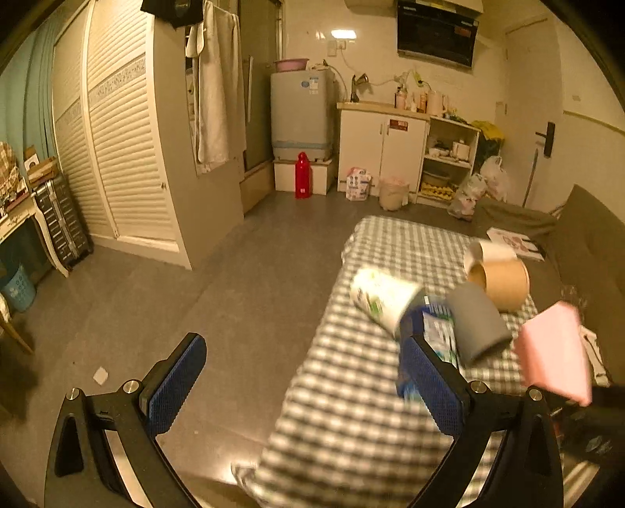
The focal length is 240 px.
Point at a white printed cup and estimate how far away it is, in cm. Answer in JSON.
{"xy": [381, 299], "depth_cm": 26.4}
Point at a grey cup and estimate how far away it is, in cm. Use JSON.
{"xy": [479, 326], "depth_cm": 21.1}
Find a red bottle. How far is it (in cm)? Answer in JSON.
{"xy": [303, 176], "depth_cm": 183.2}
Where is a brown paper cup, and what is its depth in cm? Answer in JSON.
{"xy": [502, 281], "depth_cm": 25.9}
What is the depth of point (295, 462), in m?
0.164
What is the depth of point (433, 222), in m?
1.616
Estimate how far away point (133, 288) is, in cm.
106.3
